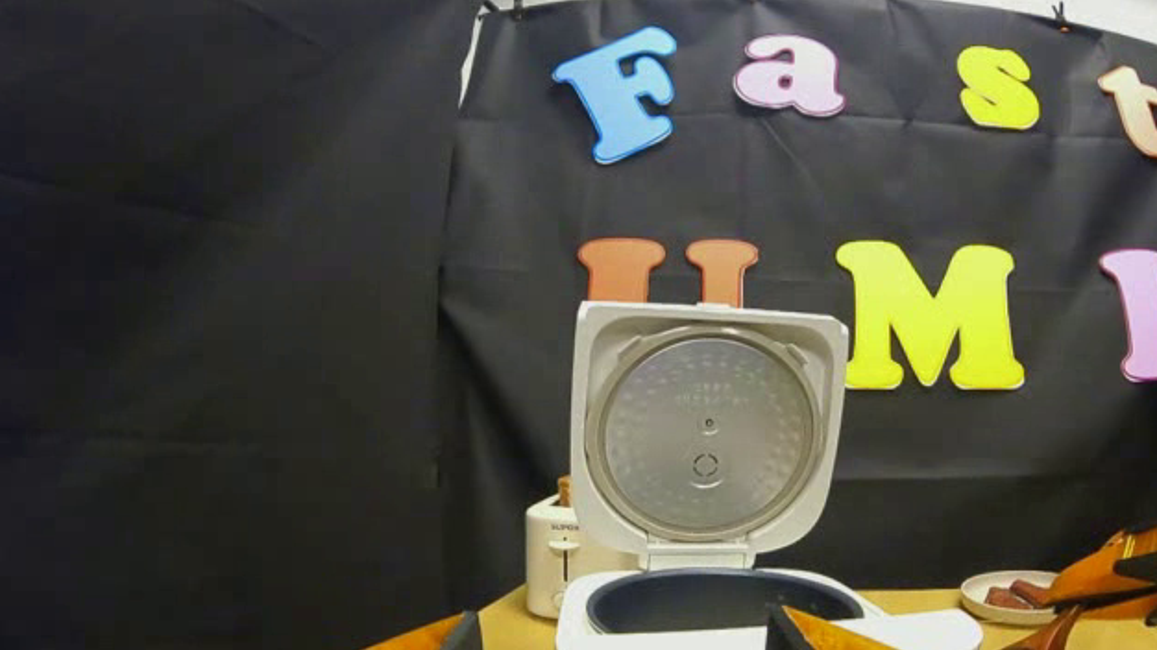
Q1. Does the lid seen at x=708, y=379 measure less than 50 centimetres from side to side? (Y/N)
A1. Y.

